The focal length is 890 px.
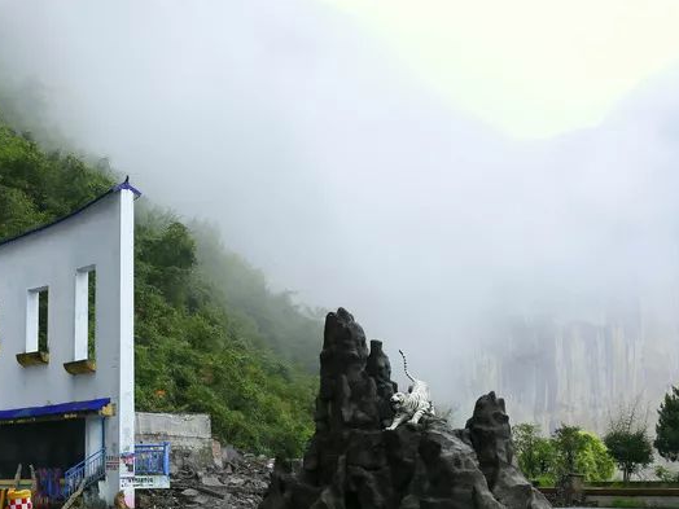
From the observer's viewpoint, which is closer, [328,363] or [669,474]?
[328,363]

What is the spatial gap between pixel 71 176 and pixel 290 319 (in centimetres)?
2639

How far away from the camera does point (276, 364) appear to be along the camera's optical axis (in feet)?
189

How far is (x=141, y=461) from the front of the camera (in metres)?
25.0

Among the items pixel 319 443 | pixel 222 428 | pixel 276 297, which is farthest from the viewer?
pixel 276 297

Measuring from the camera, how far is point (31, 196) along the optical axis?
4710 centimetres

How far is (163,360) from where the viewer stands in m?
41.1

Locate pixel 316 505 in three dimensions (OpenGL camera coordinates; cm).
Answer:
(-49, -531, -1860)

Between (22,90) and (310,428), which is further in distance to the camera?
(22,90)

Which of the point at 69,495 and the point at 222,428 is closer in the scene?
the point at 69,495

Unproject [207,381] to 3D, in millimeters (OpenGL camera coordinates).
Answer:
(-6477, -6242, -43063)

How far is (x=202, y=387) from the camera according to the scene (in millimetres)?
40938

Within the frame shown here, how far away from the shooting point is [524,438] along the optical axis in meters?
52.4

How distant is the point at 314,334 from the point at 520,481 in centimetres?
5121

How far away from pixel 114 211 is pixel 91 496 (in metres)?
7.64

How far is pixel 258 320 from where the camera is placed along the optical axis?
6815 cm

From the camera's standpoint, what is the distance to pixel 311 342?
70.0 meters

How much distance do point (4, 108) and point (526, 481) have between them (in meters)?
60.4

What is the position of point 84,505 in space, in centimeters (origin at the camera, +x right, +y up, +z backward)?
(-671, -662, -2285)

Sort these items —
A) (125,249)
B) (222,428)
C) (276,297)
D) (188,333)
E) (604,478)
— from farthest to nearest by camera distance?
(276,297), (604,478), (188,333), (222,428), (125,249)

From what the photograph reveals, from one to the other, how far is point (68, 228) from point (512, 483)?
47.6ft

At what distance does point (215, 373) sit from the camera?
144 feet

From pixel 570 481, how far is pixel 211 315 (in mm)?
28921
